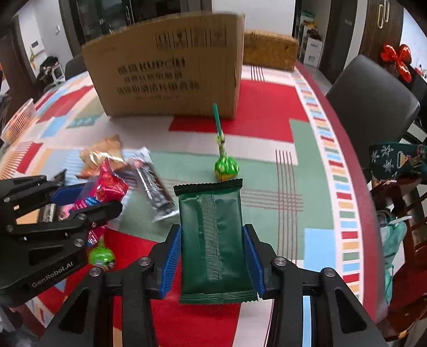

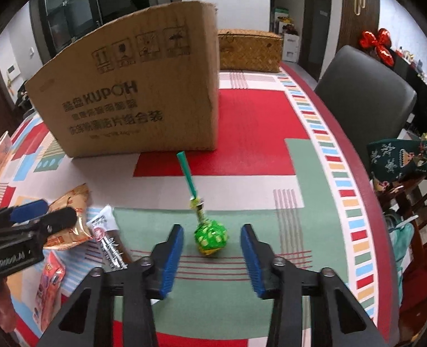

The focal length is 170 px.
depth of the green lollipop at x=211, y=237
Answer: 11.3 cm
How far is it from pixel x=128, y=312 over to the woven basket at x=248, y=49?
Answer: 43.4 cm
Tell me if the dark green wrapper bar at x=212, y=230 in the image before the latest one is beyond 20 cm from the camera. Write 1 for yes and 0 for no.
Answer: 0
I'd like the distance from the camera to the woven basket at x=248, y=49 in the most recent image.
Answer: 30.7 cm
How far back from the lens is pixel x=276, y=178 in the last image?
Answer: 16.6 cm
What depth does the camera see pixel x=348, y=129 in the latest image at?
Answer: 45.1 cm
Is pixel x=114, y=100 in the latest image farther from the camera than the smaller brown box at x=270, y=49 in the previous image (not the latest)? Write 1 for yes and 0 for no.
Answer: 0
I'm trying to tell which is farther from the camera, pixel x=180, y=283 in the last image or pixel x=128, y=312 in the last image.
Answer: pixel x=180, y=283 in the last image
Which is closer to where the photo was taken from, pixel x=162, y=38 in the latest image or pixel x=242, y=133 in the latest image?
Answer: pixel x=162, y=38 in the latest image
